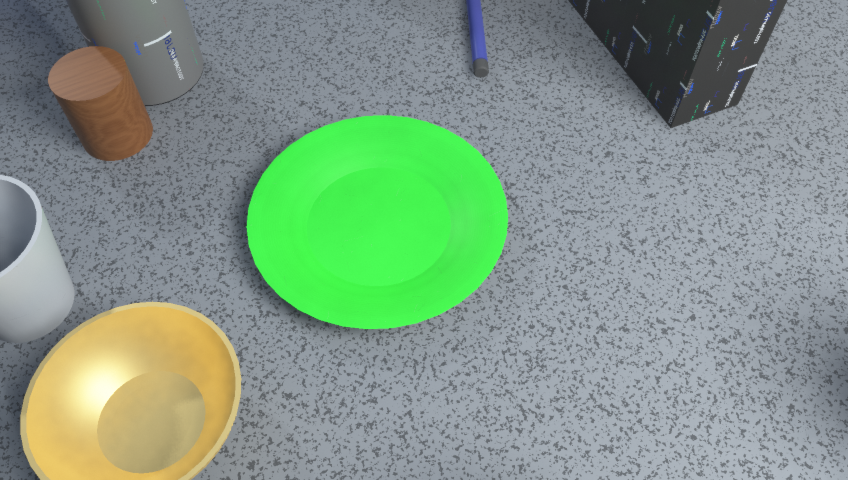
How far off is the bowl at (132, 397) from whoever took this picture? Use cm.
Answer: 45.4
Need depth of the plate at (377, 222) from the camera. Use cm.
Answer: 52.1
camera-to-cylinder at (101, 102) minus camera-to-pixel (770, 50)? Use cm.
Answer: -10.4
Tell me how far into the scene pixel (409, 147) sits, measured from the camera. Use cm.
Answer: 54.8
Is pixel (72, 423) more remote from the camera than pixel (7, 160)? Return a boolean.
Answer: false
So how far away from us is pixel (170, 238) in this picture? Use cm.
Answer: 52.0
